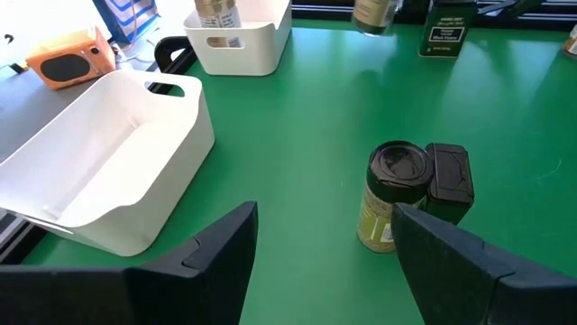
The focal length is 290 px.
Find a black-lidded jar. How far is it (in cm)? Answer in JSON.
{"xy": [399, 171], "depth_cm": 19.5}
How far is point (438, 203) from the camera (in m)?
0.21
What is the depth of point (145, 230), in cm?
27.6
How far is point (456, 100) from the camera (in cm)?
38.6
